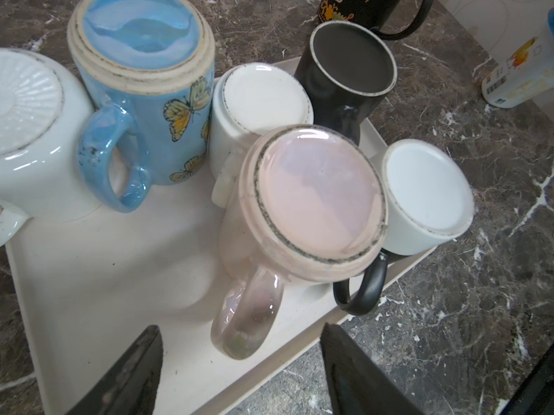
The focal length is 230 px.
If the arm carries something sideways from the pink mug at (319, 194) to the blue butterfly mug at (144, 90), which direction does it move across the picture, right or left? Left.
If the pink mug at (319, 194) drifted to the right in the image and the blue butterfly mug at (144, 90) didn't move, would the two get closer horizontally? No.
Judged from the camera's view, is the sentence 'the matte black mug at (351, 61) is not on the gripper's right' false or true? False.
